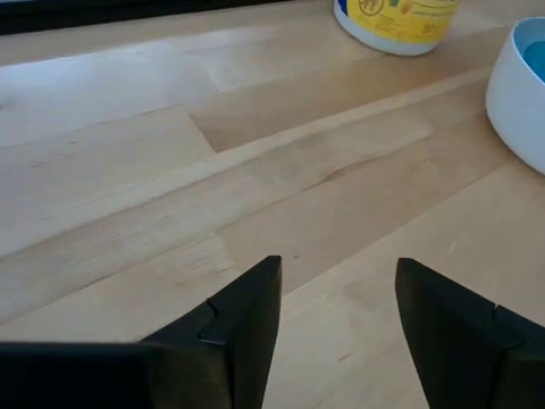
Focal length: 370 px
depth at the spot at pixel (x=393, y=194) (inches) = 8.5
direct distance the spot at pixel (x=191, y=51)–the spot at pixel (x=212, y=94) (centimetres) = 4.8
